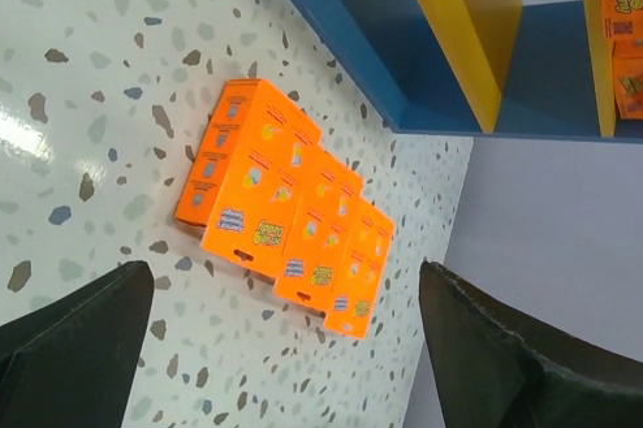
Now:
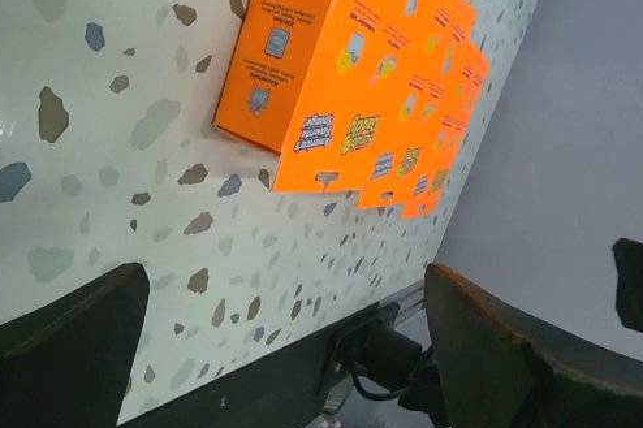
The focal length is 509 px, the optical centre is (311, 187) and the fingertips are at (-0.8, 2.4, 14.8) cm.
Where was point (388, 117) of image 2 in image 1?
[292, 231]
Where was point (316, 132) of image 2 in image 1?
[231, 220]
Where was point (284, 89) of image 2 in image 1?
[210, 192]
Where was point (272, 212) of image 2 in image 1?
[216, 297]
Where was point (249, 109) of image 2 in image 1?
[192, 205]
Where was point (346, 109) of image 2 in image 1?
[254, 213]
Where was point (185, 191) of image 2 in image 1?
[153, 256]
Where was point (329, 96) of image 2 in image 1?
[239, 200]
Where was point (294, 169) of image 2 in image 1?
[217, 239]
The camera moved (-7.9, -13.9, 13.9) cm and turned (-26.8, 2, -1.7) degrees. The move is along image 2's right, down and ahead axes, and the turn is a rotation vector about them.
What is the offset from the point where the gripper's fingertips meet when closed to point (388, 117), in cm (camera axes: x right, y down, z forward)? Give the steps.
Match in image 1: (292, 231)
Lens distortion: small
Corrected for the turn = (292, 231) rotated by (26.8, -2, 1.7) degrees = (274, -18)
Shift in y = -18 - 117 = -135 px
Pixels from centre = -18 - 187 = -205 px
Depth = (focal length * move down - pixels from centre * move ahead) / shift = (509 * (-13.9) - (-205) * 13.9) / (-135) = (-7075.1 - (-2849.5)) / (-135) = -4225.6 / (-135) = 31.3 cm
Right of the camera = (x - centre x) * depth / focal length = (388 - 311) * 31.3 / 509 = 4.7 cm
Down from the camera = (y - centre y) * depth / focal length = (117 - 187) * 31.3 / 509 = -4.3 cm
Offset = (right, down, depth) - fingertips = (4.7, -4.3, 31.3) - (-0.8, 2.4, 14.8) = (5.5, -6.7, 16.5) cm
Between the fingers? no
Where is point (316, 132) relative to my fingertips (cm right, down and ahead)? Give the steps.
Match in image 1: (231, 220)
Lens distortion: small
Corrected for the turn = (231, 220) rotated by (26.8, -2, 1.7) degrees = (207, -34)
Shift in y = -34 - 132 = -166 px
Pixels from centre = -34 - 187 = -221 px
Depth = (focal length * move down - pixels from centre * move ahead) / shift = (509 * (-13.9) - (-221) * 13.9) / (-166) = (-7075.1 - (-3071.9)) / (-166) = -4003.2 / (-166) = 24.1 cm
Right of the camera = (x - centre x) * depth / focal length = (316 - 311) * 24.1 / 509 = 0.2 cm
Down from the camera = (y - centre y) * depth / focal length = (132 - 187) * 24.1 / 509 = -2.6 cm
Offset = (right, down, depth) - fingertips = (0.2, -2.6, 24.1) - (-0.8, 2.4, 14.8) = (1.0, -5.0, 9.3) cm
Between the fingers? no
